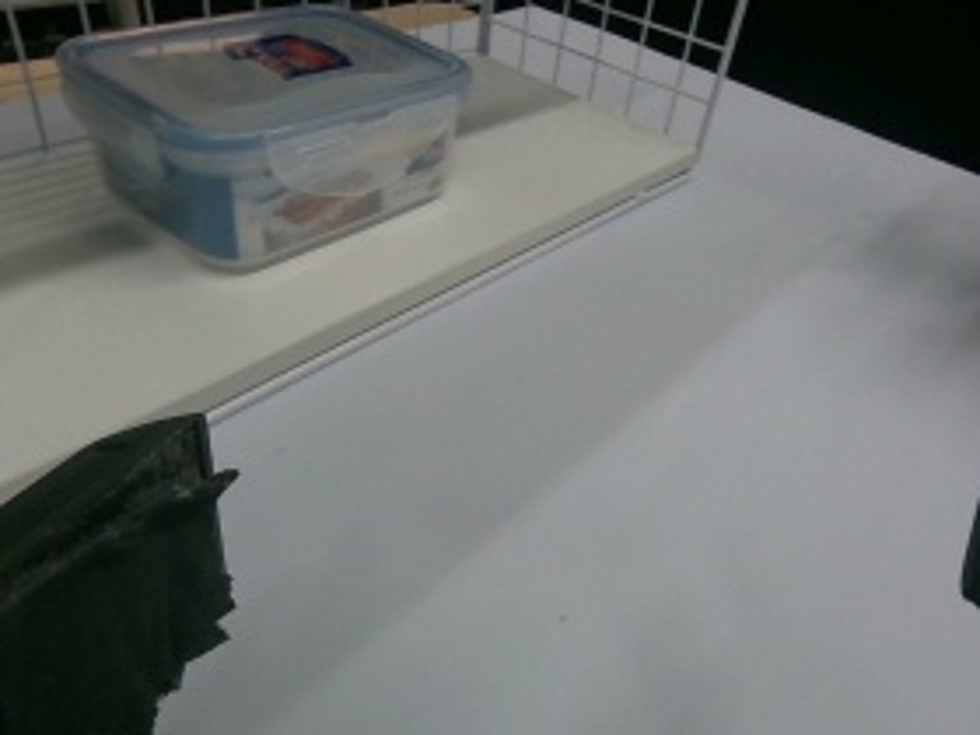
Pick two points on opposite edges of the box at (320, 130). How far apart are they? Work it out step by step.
Physical span ≈ 12.1 cm
Opposite edges: (103, 161), (457, 112)
Apparent span = sqrt((457 - 103)^2 + (161 - 112)^2) = 357 px
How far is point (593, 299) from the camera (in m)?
0.30
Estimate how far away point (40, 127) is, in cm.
29.2
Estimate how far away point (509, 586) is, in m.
0.20
